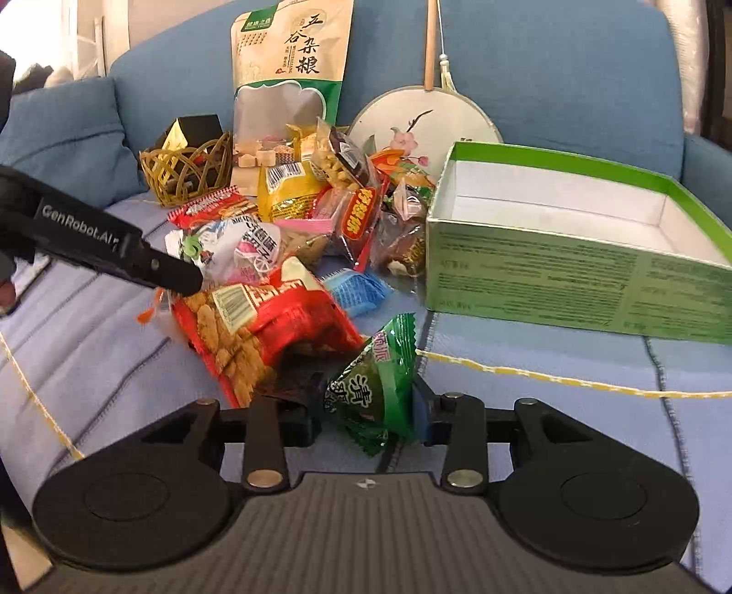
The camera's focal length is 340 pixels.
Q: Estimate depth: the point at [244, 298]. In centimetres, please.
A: 16.1 cm
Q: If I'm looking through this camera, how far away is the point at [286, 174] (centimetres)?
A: 29.2 cm
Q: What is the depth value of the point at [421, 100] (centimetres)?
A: 34.2 cm
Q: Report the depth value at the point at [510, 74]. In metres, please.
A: 0.306 m
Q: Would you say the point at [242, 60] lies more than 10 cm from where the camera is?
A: yes
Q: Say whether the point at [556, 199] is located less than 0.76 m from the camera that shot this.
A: yes
